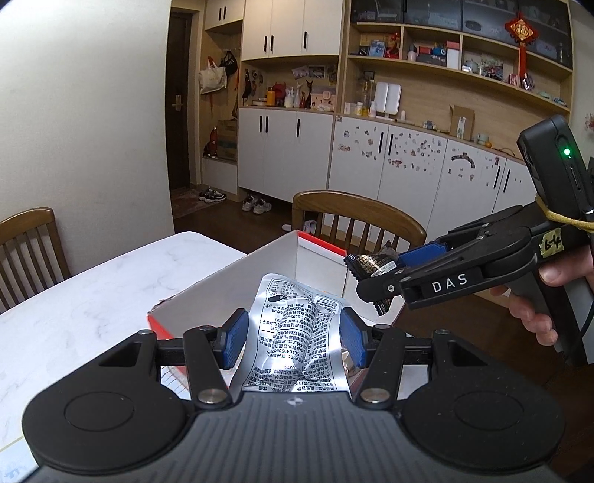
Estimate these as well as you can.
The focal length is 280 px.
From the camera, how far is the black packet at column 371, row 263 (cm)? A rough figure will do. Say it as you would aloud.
twenty-two centimetres

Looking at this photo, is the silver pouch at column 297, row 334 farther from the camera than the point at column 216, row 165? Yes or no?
no

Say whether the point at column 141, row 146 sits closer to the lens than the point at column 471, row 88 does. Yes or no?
yes

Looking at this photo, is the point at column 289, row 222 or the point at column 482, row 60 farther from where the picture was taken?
the point at column 289, row 222

